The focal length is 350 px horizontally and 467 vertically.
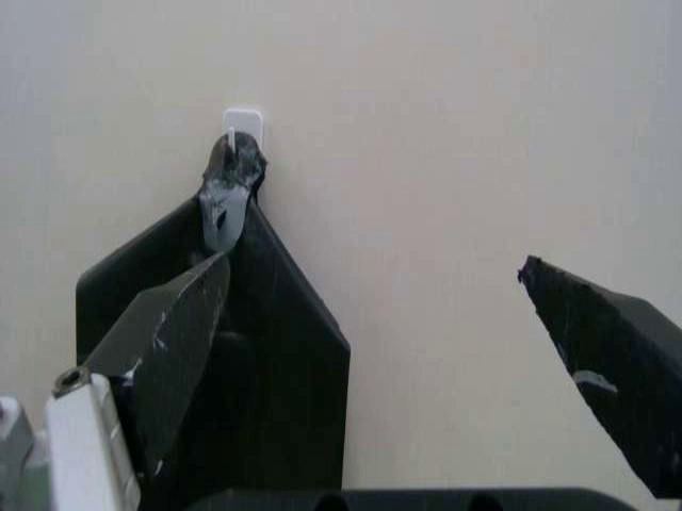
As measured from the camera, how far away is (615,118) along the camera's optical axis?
0.403 meters

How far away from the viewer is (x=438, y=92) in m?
0.419

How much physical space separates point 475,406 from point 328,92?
340 millimetres

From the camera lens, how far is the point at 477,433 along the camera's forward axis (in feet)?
1.362

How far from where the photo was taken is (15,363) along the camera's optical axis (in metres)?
0.454

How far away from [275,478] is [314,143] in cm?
29.8

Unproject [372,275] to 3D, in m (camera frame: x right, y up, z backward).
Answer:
(0.046, -0.014, -0.424)

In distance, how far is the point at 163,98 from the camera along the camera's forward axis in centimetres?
44.2

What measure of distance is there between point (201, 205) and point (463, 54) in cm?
33.9

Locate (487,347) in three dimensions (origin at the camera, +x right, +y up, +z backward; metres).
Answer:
(0.184, -0.079, -0.414)

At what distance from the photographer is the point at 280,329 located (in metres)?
0.387

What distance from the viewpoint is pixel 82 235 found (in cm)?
44.8

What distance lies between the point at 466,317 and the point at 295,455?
0.762 ft

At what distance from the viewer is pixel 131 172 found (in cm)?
44.4

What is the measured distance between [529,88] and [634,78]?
0.401 ft

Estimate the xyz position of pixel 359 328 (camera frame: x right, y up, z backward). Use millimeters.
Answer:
(30, -63, -425)

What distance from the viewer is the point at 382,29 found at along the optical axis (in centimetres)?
42.4

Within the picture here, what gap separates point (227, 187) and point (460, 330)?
0.300 m
